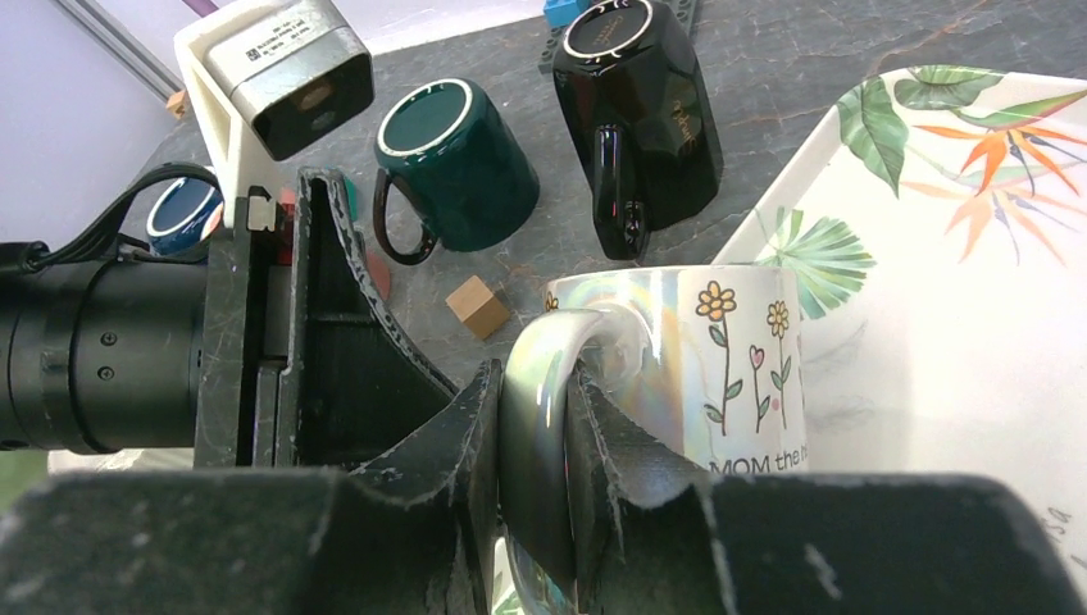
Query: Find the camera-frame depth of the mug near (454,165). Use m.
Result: About 0.336 m.
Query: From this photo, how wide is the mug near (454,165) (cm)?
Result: About 10.5 cm.
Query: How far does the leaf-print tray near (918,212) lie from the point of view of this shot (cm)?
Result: About 27.5 cm.
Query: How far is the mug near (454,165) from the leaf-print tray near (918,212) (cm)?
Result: About 25.2 cm.
